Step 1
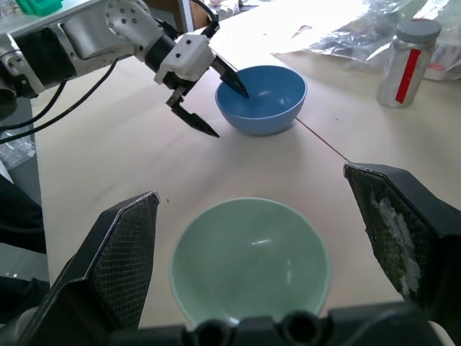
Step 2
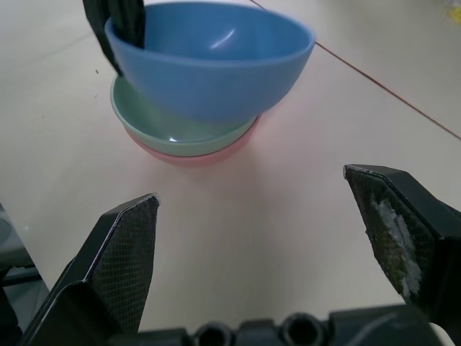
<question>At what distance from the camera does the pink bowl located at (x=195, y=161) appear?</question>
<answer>Approx. 24.9 cm.</answer>
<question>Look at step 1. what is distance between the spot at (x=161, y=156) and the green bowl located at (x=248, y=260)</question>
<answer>Approx. 20.5 cm.</answer>
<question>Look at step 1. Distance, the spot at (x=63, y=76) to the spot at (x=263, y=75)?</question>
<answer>Approx. 28.1 cm.</answer>
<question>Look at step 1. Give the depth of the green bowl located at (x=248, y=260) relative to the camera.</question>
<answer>Approx. 27.5 cm.</answer>
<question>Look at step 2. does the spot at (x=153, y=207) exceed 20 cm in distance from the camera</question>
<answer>No.</answer>
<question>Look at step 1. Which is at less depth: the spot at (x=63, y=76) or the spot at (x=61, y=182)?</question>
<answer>The spot at (x=63, y=76).</answer>
